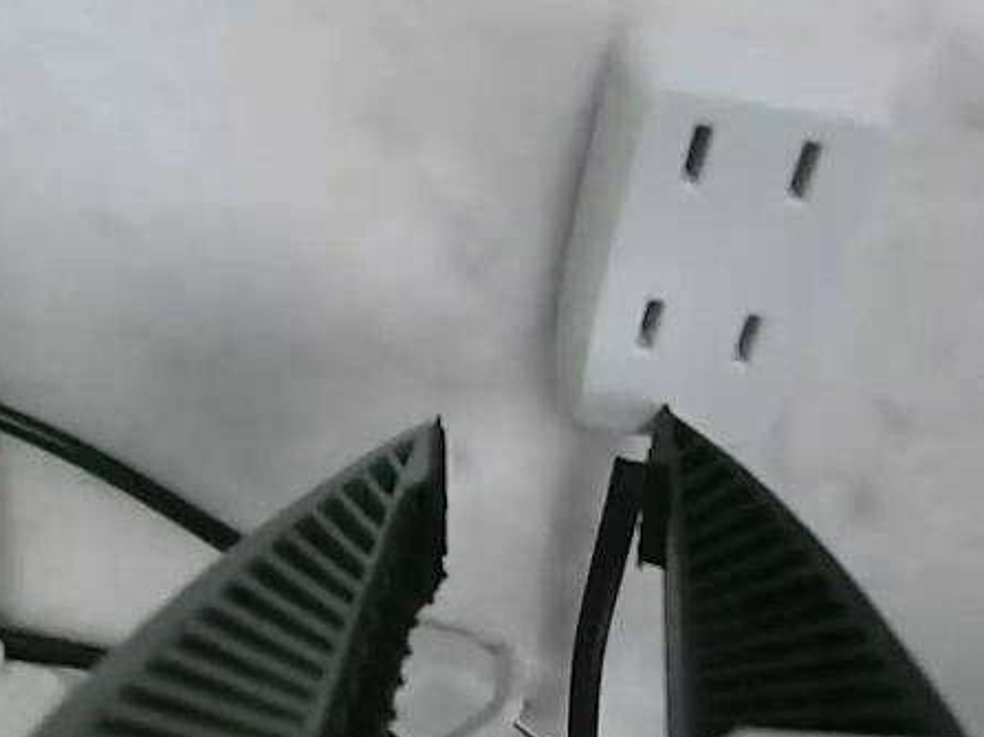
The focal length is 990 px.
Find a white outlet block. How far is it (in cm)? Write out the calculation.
Location: (734, 152)
Edge pixels: (578, 211), (834, 265)
Size in pixels = √((834 − 578)² + (265 − 211)²) = 262 px
Physical size ≈ 3.4 cm
Distance = focal length × physical size / size in pixels = 990 × 3.4 / 262 = 12.8 cm
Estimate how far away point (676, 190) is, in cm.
12.3
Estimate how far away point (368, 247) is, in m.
0.14
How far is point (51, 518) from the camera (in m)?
0.16
